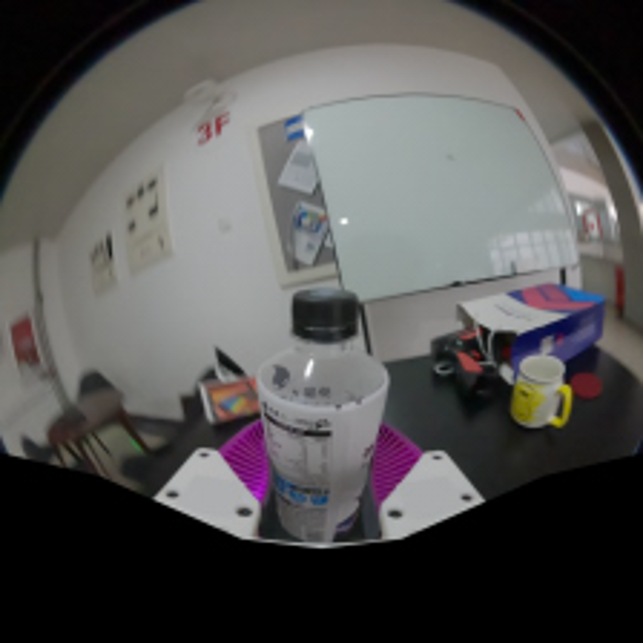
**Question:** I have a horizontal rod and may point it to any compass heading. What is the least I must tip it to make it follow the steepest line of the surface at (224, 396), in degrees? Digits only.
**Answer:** 4

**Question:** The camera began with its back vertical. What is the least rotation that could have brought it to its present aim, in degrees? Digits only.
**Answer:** 13

